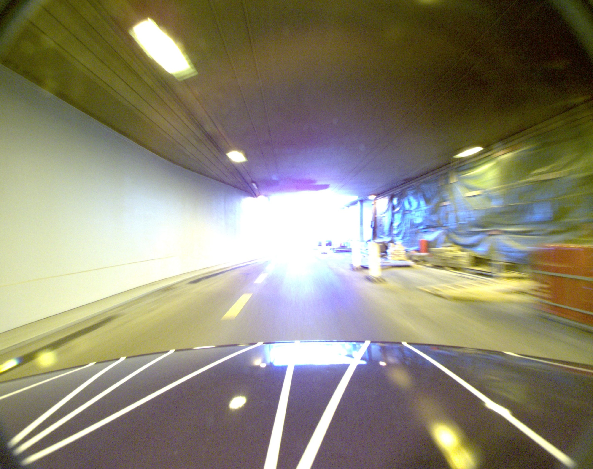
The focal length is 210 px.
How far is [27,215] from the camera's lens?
146 inches

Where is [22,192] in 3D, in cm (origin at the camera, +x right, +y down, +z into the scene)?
(-481, -77, 364)

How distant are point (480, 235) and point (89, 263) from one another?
1201 centimetres

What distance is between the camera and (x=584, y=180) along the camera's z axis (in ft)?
16.4

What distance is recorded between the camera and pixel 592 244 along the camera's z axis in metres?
4.87

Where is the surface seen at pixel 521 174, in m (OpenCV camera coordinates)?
(6.84, -1.91, 6.36)

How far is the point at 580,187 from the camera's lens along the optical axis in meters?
5.07

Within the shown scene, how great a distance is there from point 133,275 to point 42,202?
2836 millimetres

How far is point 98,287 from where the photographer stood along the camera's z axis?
4.99m

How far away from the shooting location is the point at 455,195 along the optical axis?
8878 millimetres

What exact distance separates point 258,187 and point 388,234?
946cm

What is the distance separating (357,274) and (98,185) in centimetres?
851

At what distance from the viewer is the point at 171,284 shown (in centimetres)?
725

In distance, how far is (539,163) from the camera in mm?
5918

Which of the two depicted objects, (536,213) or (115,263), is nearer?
(115,263)

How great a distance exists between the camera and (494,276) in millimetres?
6478

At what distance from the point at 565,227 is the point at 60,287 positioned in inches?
465

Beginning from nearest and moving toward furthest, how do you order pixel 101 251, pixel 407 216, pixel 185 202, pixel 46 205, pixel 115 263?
pixel 46 205 → pixel 101 251 → pixel 115 263 → pixel 185 202 → pixel 407 216

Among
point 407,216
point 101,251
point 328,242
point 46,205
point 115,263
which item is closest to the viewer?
point 46,205

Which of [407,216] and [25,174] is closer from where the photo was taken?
[25,174]

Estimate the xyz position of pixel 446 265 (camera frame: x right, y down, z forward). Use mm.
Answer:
(5760, 1102, 8082)

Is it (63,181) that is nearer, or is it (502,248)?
(63,181)

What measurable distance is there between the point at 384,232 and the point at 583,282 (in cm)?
1271
